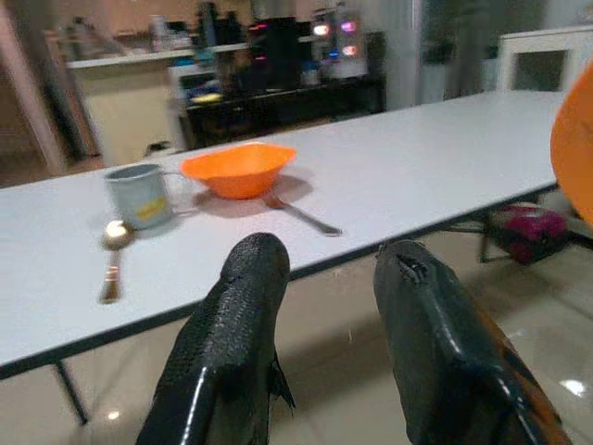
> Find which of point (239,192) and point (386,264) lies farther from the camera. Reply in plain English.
My answer is point (239,192).
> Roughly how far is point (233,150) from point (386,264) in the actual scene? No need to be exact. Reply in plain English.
They're about 623mm apart.
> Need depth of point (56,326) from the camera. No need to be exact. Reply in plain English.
Close to 340mm.
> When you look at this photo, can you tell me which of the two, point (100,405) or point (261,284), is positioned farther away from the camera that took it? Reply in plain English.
point (100,405)
